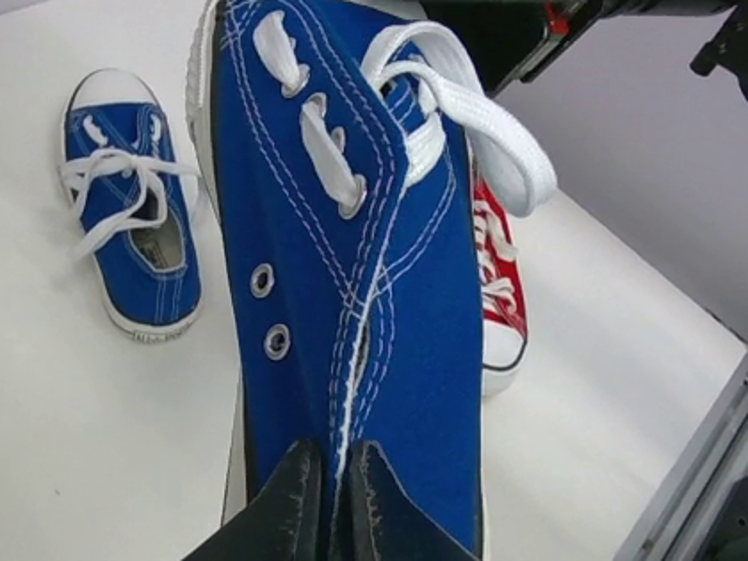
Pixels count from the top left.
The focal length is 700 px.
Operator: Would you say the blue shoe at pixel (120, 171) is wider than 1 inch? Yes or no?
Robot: Yes.
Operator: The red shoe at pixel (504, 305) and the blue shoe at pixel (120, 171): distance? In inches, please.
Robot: Straight line: 12.1 inches.
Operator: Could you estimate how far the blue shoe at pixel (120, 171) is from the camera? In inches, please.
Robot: Its depth is about 19.1 inches.
